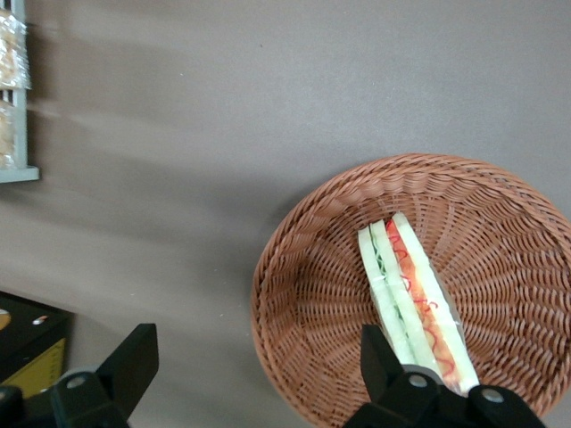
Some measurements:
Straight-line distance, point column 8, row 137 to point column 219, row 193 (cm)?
20.7 centimeters
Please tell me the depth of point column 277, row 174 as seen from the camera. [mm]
348 millimeters
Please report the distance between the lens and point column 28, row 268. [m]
0.397 meters
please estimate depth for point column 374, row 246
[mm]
306 millimeters
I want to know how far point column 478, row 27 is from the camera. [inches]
12.0 inches
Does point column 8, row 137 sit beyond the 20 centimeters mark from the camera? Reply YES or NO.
YES
